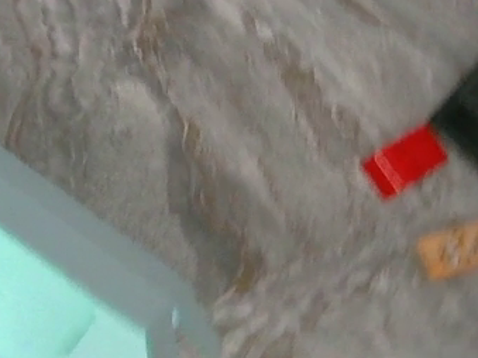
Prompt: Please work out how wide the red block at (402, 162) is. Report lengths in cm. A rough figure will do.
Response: 3cm

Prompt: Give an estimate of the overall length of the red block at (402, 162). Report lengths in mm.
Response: 55mm

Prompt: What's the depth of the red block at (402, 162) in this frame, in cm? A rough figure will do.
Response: 38cm

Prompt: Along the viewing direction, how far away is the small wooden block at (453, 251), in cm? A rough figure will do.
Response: 37cm

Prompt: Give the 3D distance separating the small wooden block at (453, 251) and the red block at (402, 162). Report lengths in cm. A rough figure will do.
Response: 7cm

